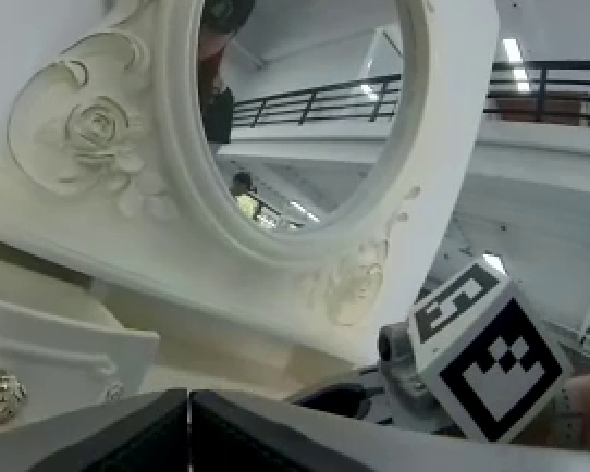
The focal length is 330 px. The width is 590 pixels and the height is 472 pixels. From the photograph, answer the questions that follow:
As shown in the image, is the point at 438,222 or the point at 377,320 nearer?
the point at 377,320

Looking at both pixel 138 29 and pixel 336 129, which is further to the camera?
pixel 336 129

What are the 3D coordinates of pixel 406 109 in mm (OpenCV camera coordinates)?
(232, -249, 664)

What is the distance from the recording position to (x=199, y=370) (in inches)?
13.83

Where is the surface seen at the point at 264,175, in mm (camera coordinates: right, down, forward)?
(-43, -91, 489)

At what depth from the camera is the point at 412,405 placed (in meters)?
0.174

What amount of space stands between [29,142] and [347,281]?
53.2cm

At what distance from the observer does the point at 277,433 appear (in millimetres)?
76

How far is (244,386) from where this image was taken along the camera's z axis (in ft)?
1.264

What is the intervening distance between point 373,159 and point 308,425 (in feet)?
2.086

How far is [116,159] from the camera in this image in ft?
0.988

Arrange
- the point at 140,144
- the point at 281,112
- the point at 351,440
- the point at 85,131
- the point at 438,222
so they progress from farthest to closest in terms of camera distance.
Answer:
the point at 438,222, the point at 281,112, the point at 140,144, the point at 85,131, the point at 351,440

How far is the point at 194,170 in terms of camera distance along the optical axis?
359 mm

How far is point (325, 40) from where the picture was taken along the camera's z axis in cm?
55.1

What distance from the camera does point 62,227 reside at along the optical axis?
0.275m

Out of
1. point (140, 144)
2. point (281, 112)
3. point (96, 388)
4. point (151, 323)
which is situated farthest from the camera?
point (281, 112)

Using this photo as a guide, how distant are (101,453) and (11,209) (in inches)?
11.74

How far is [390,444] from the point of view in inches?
2.72

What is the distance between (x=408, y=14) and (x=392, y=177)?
1.131 feet

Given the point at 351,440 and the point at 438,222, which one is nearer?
the point at 351,440

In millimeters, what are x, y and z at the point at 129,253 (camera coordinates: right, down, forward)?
(-183, 21, 336)

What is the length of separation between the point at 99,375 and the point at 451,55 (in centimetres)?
88.0

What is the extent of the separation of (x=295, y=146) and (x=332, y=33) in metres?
0.229
